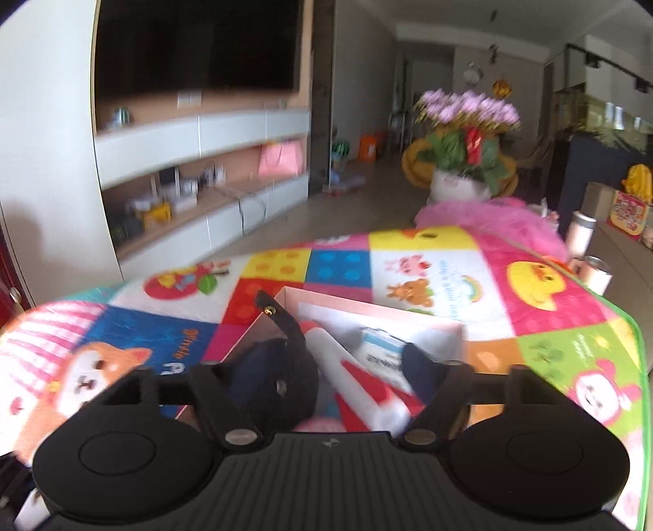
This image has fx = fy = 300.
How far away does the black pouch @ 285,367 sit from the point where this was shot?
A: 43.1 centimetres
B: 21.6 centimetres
B
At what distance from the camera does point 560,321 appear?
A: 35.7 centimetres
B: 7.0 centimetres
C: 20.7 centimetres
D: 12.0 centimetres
A
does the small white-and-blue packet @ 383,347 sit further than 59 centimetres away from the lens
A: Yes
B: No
B
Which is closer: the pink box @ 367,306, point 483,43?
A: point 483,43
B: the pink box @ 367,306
B
